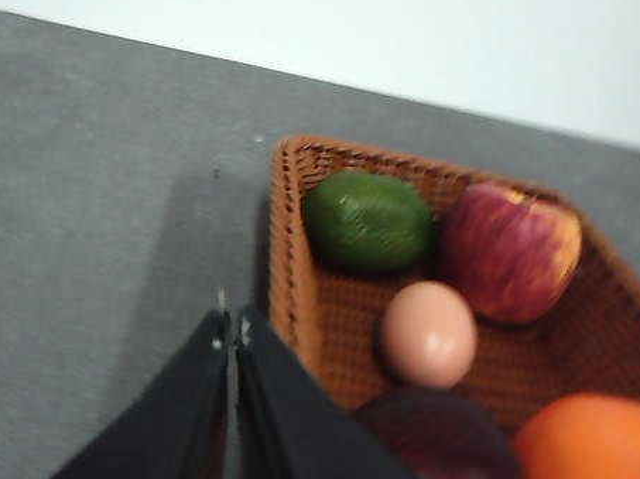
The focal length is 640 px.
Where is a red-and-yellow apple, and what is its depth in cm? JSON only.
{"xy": [510, 249], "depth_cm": 33.6}
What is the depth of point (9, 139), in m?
0.464
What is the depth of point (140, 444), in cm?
8.0
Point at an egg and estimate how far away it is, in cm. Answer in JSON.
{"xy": [428, 332], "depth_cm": 29.1}
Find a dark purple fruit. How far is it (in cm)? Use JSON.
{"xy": [440, 442], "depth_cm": 20.5}
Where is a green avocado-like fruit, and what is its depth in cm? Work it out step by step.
Location: (368, 219)
Edge pixels: (368, 173), (368, 273)
Size in pixels = 273 - 173 = 100 px
True size ~ 5.8 cm
Depth = focal length * true size / size in pixels = 640 * 5.8 / 100 = 37.1 cm
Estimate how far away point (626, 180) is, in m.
0.657
